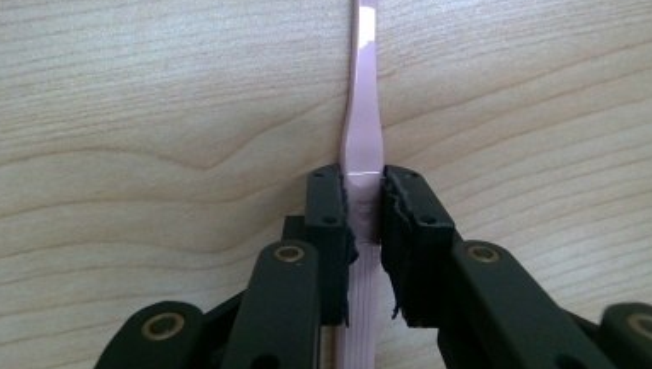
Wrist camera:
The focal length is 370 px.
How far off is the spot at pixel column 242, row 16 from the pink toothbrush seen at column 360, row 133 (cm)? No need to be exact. about 4 cm
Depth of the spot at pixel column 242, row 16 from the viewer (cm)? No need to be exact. about 10 cm
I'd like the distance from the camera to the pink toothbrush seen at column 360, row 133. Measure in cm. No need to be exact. about 10 cm
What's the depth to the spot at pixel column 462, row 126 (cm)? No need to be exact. about 11 cm
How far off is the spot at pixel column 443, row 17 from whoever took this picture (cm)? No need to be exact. about 10 cm
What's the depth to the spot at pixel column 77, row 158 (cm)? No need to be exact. about 10 cm
